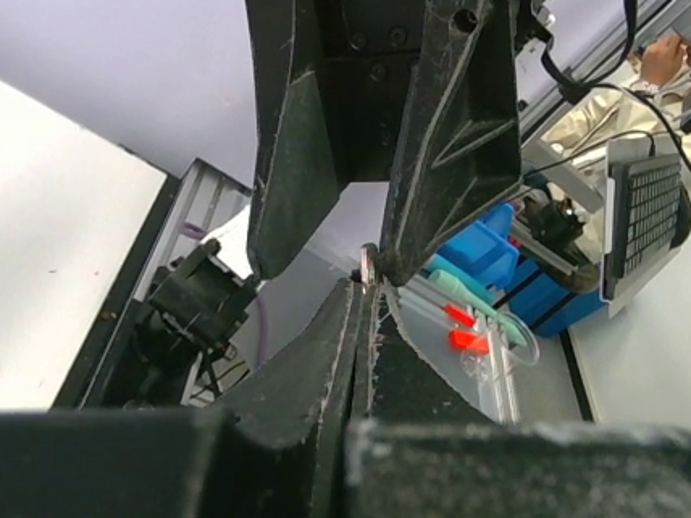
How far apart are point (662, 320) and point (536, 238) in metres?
1.368

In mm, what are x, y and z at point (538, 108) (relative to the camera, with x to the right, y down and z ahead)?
(232, -180, 742)

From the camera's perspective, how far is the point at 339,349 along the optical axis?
0.102 meters

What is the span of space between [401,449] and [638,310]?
2887 mm

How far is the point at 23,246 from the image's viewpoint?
63.1 cm

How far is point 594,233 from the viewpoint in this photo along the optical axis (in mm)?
1529

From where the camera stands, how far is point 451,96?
0.183 metres

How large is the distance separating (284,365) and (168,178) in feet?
2.492

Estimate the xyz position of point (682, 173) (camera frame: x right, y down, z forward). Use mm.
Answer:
(490, -124, 885)

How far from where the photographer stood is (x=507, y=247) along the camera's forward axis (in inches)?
45.21

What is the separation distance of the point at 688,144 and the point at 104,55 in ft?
2.198

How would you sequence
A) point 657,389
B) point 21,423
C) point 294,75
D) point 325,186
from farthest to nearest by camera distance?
1. point 657,389
2. point 325,186
3. point 294,75
4. point 21,423

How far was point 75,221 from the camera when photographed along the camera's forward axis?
685 mm

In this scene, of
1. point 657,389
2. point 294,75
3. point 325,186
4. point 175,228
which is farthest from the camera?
point 657,389

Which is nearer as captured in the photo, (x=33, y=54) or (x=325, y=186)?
(x=325, y=186)

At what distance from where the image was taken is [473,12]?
178 mm

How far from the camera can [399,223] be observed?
0.565 feet

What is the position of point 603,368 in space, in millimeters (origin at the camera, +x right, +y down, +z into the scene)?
(1101, 469, 2671)

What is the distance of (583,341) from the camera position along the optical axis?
2817 mm

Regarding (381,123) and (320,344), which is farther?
(381,123)

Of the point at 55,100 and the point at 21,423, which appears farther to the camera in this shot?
the point at 55,100

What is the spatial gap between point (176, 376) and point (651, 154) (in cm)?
59.3

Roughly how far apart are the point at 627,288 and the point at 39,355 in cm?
59.5
